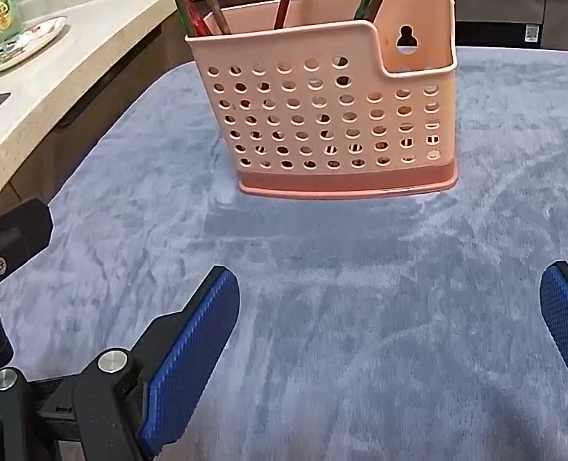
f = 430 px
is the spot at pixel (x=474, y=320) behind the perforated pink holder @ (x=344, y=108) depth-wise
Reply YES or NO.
NO
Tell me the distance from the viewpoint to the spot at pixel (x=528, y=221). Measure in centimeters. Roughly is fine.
Roughly 27 centimeters.
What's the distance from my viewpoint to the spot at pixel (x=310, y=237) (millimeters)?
The spot at pixel (x=310, y=237) sits about 321 millimeters away.
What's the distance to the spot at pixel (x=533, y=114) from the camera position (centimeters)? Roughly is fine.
Depth: 35 centimeters.
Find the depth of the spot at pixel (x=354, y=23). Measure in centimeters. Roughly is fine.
23 centimeters, roughly.
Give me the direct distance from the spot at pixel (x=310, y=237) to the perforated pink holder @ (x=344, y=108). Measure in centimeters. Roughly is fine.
About 10 centimeters, straight-line.
